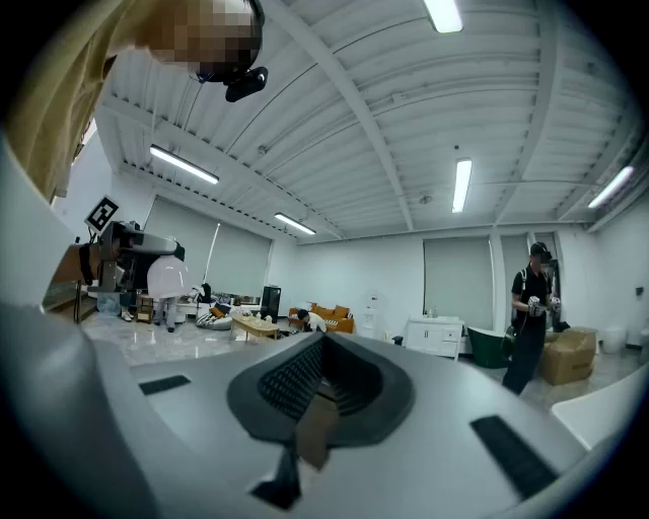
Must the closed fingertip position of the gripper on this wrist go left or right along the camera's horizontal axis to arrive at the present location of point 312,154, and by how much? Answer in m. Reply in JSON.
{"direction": "left", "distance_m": 0.108}

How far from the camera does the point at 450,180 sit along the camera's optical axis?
5.561 feet

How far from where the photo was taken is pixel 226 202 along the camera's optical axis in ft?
10.732

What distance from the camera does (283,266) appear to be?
4.966 meters

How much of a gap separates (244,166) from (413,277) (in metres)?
3.810

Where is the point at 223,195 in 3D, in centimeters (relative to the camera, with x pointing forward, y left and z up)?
(295.8, 219.8, 141.7)

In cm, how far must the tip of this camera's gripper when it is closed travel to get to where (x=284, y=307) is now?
519.9

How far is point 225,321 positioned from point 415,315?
13.006 ft

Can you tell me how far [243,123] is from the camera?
1308 mm

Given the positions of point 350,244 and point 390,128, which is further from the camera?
point 350,244

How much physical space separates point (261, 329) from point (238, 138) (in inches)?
104.22

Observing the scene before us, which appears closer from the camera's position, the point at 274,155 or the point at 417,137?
the point at 417,137

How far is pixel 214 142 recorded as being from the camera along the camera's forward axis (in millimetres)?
1549

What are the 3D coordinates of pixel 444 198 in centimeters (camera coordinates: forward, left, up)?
(208.5, -207.4, 101.5)

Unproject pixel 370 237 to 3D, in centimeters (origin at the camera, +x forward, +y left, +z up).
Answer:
(385.6, -126.8, 53.4)

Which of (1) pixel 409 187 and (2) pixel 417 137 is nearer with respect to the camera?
(2) pixel 417 137

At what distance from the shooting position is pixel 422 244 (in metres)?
3.046

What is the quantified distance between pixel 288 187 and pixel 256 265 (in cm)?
283.2

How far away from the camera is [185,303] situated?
2.619 m

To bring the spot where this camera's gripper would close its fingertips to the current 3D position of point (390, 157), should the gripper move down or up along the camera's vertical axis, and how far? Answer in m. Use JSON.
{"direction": "up", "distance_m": 1.225}

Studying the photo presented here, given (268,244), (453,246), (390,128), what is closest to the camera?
(390,128)

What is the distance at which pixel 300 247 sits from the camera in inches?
210.28

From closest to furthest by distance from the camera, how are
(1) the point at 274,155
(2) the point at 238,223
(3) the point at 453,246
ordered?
(1) the point at 274,155, (3) the point at 453,246, (2) the point at 238,223

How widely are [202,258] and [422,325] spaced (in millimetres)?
5106

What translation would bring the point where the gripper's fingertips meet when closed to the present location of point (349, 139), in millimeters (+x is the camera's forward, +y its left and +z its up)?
(1363, -320, 1402)

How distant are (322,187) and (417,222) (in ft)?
7.186

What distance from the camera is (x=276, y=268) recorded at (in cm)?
476.8
